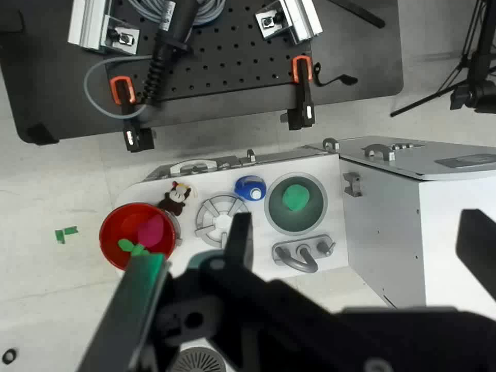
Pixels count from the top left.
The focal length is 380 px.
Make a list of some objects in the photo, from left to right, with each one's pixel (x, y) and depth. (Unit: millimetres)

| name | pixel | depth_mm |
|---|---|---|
| red bowl | [124, 222] | 847 |
| green object | [125, 245] | 852 |
| orange black clamp | [137, 139] | 543 |
| pink object | [150, 233] | 861 |
| small plush toy | [173, 202] | 869 |
| blue bottle | [250, 188] | 824 |
| green object | [296, 197] | 957 |
| orange black clamp | [303, 115] | 567 |

